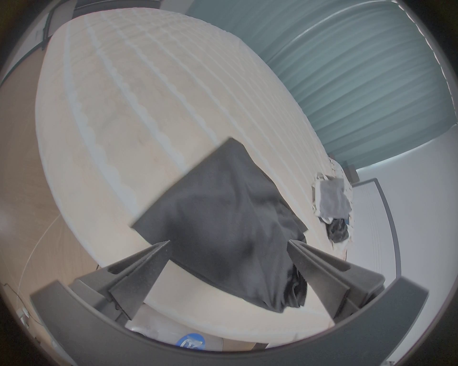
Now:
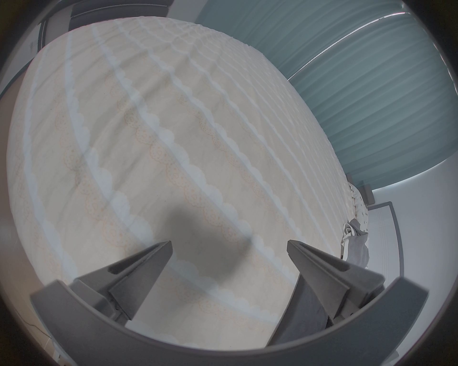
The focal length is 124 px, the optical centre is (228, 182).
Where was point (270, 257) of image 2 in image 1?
[181, 100]
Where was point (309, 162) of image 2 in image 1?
[257, 93]
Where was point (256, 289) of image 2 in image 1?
[158, 110]
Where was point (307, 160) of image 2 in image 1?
[253, 90]
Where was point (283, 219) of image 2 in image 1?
[204, 91]
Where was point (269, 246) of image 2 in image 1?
[181, 94]
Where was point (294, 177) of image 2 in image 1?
[228, 85]
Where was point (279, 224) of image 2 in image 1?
[198, 91]
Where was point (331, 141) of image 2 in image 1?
[310, 120]
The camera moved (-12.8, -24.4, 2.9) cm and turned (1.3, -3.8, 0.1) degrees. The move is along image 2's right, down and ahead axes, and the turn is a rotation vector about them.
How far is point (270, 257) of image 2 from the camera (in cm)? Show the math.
Same point in image 1: (181, 100)
Lens distortion: too large to triangulate
Estimated depth ≈ 15.8 cm
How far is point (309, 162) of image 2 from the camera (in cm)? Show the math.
Same point in image 1: (257, 93)
Lens distortion: too large to triangulate
Estimated depth ≈ 34.6 cm
